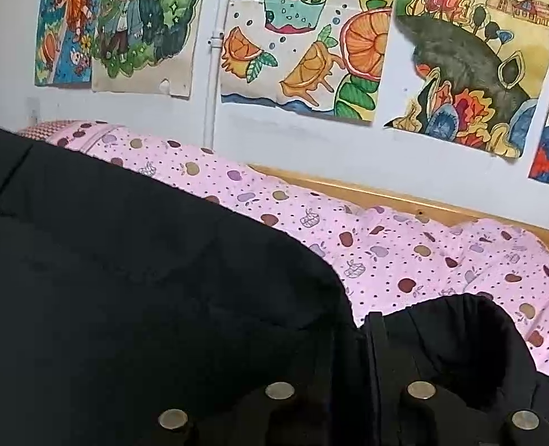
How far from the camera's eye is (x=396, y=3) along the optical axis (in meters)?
0.414

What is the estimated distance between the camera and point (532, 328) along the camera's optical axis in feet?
0.741

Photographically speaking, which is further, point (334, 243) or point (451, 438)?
point (334, 243)

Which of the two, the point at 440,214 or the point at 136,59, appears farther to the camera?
the point at 136,59

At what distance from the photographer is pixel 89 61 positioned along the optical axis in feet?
1.950

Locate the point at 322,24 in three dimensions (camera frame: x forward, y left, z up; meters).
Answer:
(0.464, -0.059, 0.303)

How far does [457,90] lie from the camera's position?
17.54 inches

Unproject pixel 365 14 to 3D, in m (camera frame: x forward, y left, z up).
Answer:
(0.438, -0.120, 0.314)

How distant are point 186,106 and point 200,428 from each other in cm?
59.5

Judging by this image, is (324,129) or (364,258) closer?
(364,258)

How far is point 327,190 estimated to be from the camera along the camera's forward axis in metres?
0.497

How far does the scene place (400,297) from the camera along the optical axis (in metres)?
0.279

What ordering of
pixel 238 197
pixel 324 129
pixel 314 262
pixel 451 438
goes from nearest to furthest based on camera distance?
pixel 451 438, pixel 314 262, pixel 238 197, pixel 324 129

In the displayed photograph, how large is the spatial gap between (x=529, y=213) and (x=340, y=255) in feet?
1.322

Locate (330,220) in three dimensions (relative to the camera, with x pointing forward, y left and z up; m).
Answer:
(0.380, -0.062, 0.003)

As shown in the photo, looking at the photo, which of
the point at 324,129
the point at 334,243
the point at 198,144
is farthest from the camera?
the point at 198,144

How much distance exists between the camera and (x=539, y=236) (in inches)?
16.83

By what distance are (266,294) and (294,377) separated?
7.0 cm

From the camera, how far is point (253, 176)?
42.9 centimetres

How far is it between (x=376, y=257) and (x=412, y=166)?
0.254m

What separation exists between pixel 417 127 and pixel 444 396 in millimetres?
500

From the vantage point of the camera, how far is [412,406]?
64mm

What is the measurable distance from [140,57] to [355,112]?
1.343 feet
